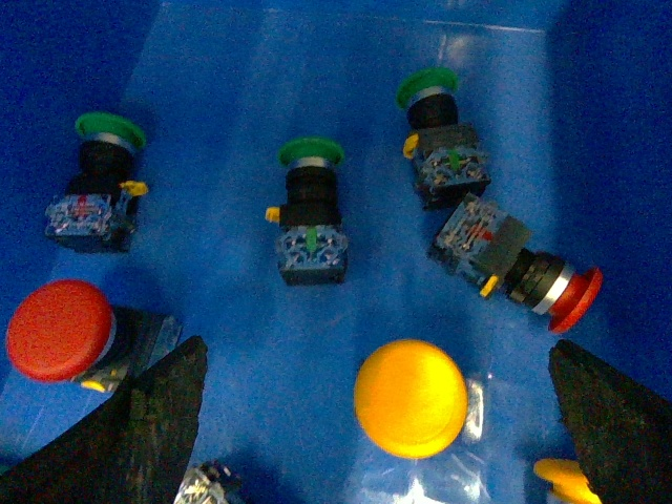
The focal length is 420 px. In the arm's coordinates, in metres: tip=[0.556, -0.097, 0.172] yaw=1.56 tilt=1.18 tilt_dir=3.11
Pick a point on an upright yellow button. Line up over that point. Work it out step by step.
Upright yellow button: at (410, 397)
Where the gripper would land: (336, 457)
Offset right in the picture: about 0.019 m
Offset up in the picture: about 0.005 m
Picture right, in the arm's axes = (cos(yaw), sin(yaw)) = (cos(1.56), sin(1.56)) = (0.011, 1.000)
Picture up, in the arm's axes = (-sin(yaw), cos(yaw)) = (-1.000, 0.011)
Move = offset right * picture right + offset up * picture up = 0.019 * (0.011, 1.000) + 0.005 * (-1.000, 0.011) = (-0.005, 0.019) m
Target = tip + move = (0.556, -0.097) + (-0.005, 0.019) = (0.551, -0.078) m
Length of the move = sqrt((-0.005)^2 + 0.019^2) = 0.01965 m
Lined up already (within 0.02 m)? 0.01965 < 0.02, so yes
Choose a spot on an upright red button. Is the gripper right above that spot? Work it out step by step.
Upright red button: at (58, 330)
Where the gripper would land: (336, 457)
Offset right in the picture: about -0.111 m
Offset up in the picture: about 0.029 m
Picture right, in the arm's axes = (cos(yaw), sin(yaw)) = (cos(1.56), sin(1.56)) = (0.011, 1.000)
Picture up, in the arm's axes = (-sin(yaw), cos(yaw)) = (-1.000, 0.011)
Move = offset right * picture right + offset up * picture up = -0.111 * (0.011, 1.000) + 0.029 * (-1.000, 0.011) = (-0.030, -0.111) m
Target = tip + move = (0.556, -0.097) + (-0.030, -0.111) = (0.526, -0.208) m
Length of the move = sqrt((-0.030)^2 + (-0.111)^2) = 0.115 m
Lined up (within 0.02 m)? 0.115 >= 0.02, so no
